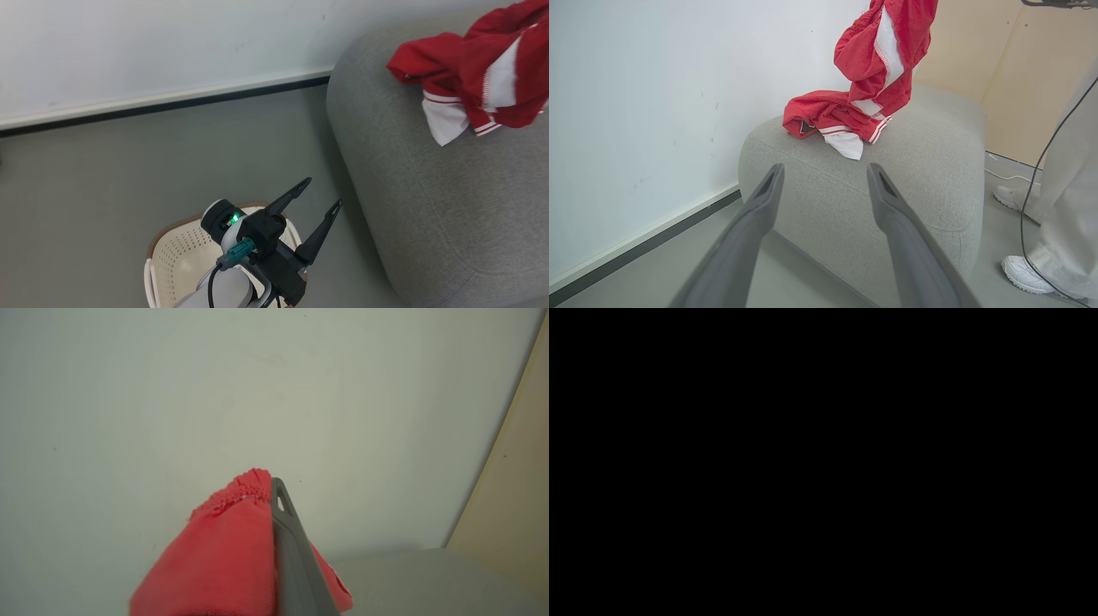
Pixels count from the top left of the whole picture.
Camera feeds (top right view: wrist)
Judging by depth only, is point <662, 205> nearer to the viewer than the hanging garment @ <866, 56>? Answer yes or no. No
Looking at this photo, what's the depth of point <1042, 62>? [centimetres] 107.6 centimetres
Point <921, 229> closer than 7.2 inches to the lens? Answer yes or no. Yes
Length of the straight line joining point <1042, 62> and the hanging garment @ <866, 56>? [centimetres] 144.2 centimetres
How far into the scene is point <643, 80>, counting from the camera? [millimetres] 392 millimetres
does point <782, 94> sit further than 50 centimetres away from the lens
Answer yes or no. Yes
